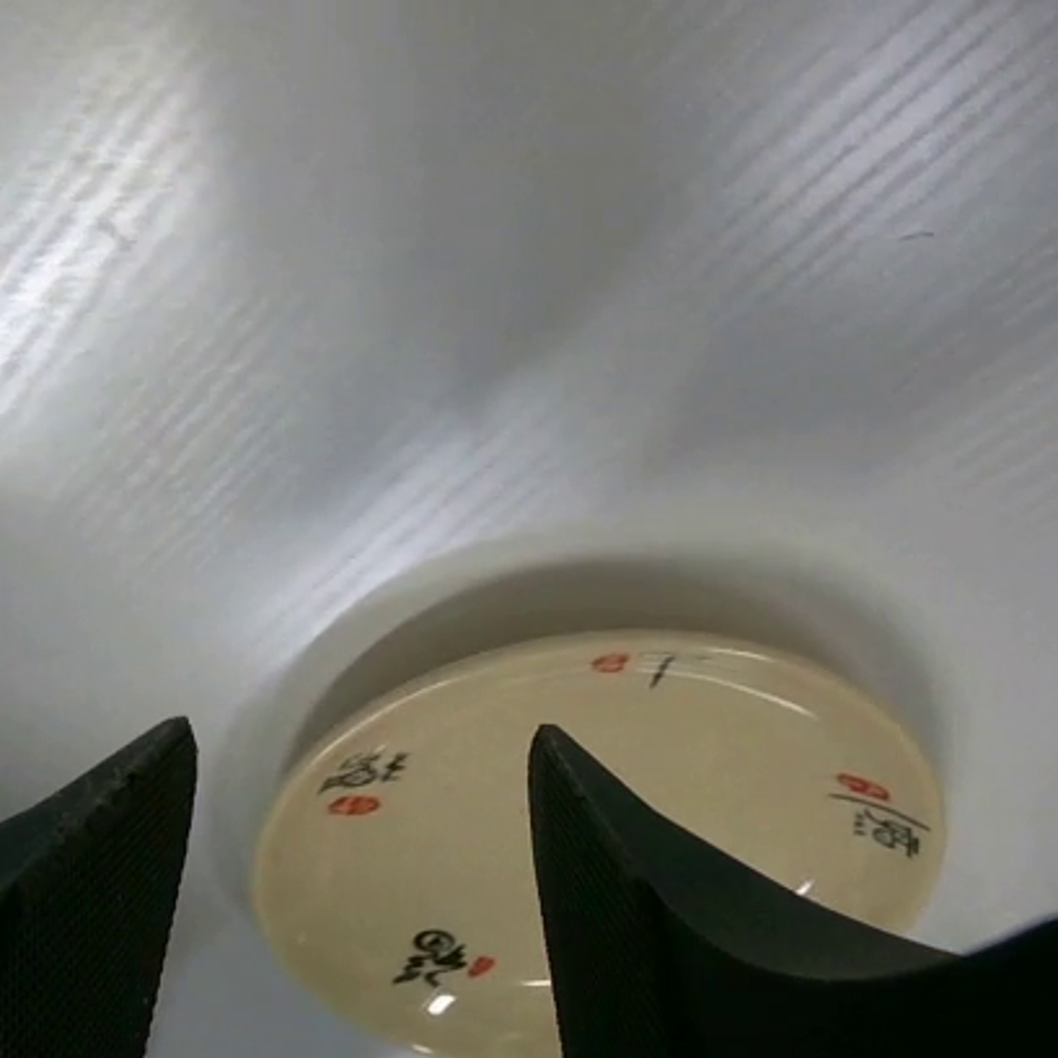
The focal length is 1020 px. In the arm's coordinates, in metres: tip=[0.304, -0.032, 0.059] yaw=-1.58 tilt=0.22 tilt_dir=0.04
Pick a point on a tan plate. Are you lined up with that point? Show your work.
Tan plate: at (394, 880)
Spot straight below the gripper: (371, 556)
Error right in the image ≈ 0.004 m
Error up in the image ≈ -0.092 m
Image right, in the arm's axes = (cos(yaw), sin(yaw)) = (cos(-1.58), sin(-1.58)) = (-0.009, -1.000)
Image up, in the arm's axes = (-sin(yaw), cos(yaw)) = (1.000, -0.009)
Move = error right × image right + error up × image up = 0.004 × (-0.009, -1.000) + (-0.092) × (1.000, -0.009) = (-0.092, -0.003) m
Target = tip + move = (0.304, -0.032) + (-0.092, -0.003) = (0.212, -0.035) m
Length of the move = √((-0.092)² + (-0.003)²) = 0.092 m
Lined up (within 0.02 m)? 0.092 ≥ 0.02, so no
